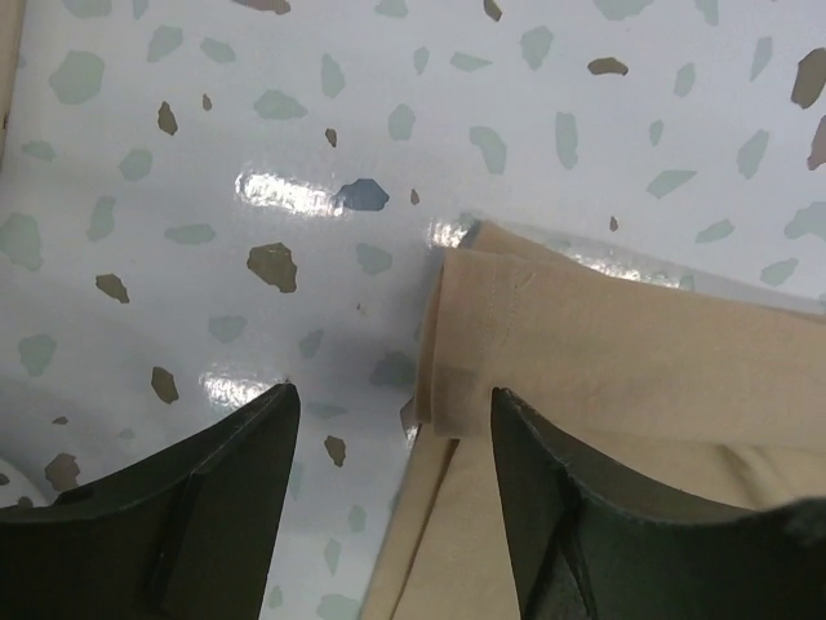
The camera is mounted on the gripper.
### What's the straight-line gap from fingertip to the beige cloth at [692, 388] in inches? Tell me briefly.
Looks like 4.2 inches.

